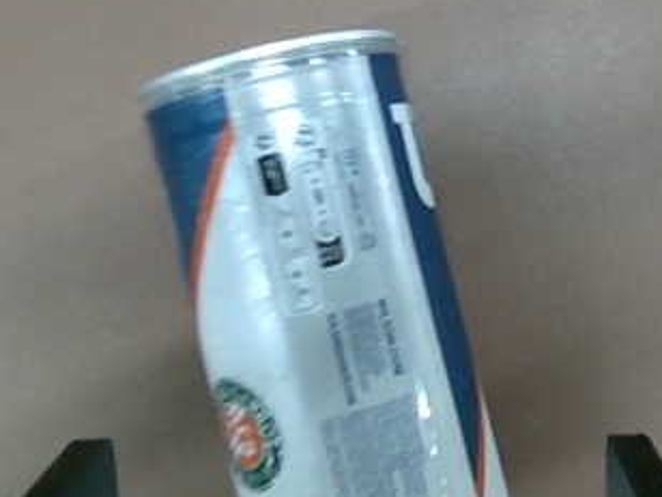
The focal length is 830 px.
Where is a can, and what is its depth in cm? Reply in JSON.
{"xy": [372, 489], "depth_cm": 20.9}
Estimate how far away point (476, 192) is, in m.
0.275
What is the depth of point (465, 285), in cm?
27.6
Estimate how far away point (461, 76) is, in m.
0.275
